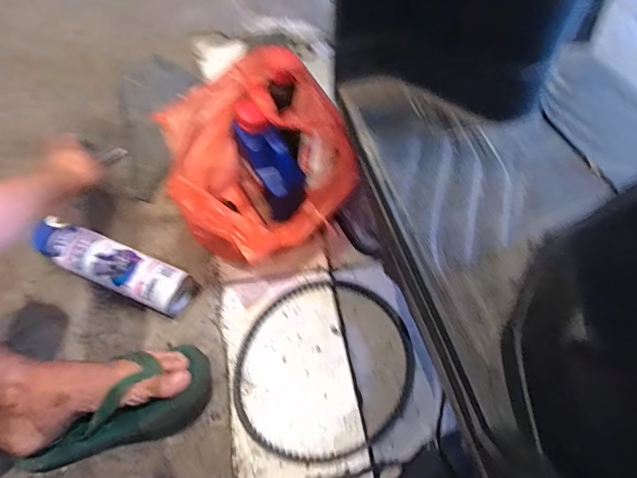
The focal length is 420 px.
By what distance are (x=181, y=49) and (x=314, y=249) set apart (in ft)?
1.887

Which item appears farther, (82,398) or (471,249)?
(82,398)

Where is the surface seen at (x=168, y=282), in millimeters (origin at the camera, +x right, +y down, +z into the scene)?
(-210, 61, 590)

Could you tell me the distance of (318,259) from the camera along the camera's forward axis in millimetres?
708

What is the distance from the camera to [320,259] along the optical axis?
709 mm

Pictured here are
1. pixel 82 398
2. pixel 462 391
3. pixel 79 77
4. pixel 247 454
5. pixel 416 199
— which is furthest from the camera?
pixel 79 77

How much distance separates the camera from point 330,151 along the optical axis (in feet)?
1.928

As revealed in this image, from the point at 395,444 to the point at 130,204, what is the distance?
55.9 cm

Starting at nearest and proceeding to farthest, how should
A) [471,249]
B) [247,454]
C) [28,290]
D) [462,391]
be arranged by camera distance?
[462,391]
[471,249]
[247,454]
[28,290]

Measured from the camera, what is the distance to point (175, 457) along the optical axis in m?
0.549

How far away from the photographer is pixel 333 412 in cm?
60.1

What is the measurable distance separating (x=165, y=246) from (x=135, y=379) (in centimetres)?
23.7

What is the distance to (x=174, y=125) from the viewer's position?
0.564 m

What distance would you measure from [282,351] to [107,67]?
68.5 centimetres

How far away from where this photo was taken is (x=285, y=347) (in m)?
0.644

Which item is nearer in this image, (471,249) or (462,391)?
(462,391)

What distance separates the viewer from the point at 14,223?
1.309 feet

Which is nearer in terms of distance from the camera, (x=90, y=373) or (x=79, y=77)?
(x=90, y=373)

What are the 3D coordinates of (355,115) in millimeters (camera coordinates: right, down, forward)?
(43, -144, 490)

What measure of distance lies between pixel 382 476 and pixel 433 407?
117mm

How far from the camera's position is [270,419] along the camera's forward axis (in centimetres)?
58.5

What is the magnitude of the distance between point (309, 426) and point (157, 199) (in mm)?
443

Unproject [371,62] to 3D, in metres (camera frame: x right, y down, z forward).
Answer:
(0.068, -0.225, 0.536)
